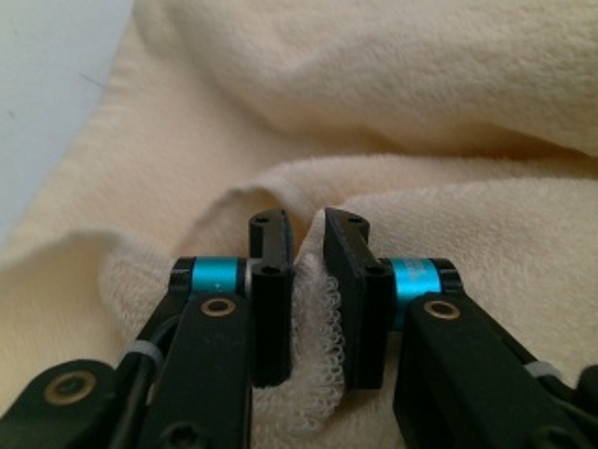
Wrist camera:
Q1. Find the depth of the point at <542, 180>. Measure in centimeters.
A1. About 13.4 cm

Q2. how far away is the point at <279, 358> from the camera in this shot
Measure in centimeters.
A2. About 8.4 cm

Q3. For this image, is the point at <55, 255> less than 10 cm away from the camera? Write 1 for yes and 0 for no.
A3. 0

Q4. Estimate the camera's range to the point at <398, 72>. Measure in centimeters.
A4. About 14.1 cm

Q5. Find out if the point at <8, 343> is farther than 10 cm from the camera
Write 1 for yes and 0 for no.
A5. 1

